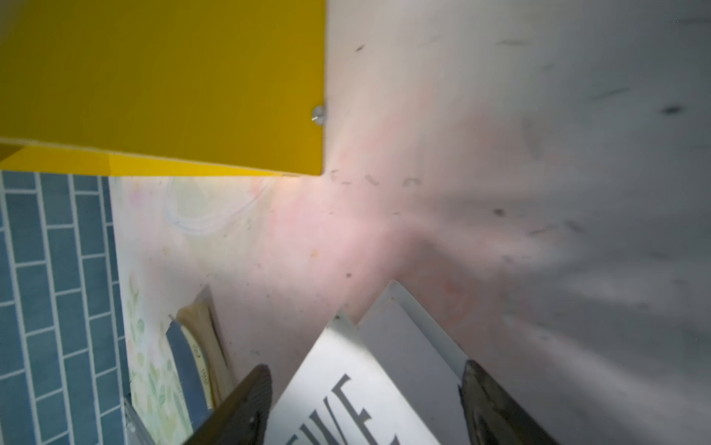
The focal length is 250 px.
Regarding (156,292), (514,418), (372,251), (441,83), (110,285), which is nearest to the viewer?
(514,418)

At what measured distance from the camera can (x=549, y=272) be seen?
0.105 metres

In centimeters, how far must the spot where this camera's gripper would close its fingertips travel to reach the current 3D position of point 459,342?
6.2

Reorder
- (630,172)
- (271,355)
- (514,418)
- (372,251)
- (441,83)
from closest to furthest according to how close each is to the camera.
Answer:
(514,418), (630,172), (441,83), (372,251), (271,355)

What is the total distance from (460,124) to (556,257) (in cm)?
6.9

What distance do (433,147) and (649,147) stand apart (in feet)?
0.250

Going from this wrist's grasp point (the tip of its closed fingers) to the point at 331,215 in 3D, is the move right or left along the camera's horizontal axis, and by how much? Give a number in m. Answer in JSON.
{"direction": "left", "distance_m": 0.019}

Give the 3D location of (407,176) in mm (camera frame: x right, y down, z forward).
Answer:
(25, -29, 137)

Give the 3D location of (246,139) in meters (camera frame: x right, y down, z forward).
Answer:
(-0.057, -0.043, 0.124)

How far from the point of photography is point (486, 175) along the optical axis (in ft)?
0.379

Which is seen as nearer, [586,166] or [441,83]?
[586,166]

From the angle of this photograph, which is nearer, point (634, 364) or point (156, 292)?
point (634, 364)

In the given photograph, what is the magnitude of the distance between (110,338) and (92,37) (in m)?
0.753

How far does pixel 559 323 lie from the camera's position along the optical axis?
0.105m

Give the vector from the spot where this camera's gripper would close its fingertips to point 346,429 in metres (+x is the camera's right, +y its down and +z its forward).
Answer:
(-0.006, 0.038, 0.027)

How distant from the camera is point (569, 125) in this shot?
0.320ft

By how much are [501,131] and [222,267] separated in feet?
0.889

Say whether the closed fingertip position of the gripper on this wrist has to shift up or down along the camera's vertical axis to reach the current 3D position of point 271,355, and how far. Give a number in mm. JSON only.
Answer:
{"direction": "down", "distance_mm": 54}

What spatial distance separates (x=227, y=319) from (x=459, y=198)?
26.4 cm

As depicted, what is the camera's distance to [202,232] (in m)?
0.286

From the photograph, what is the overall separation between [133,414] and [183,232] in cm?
53.3

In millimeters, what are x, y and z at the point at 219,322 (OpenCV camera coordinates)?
(-160, 93, 281)

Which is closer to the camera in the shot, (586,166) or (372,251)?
(586,166)

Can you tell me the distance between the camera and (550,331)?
107mm

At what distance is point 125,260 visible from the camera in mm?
485

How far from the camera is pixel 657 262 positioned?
8.7cm

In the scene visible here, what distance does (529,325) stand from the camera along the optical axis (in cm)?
11.1
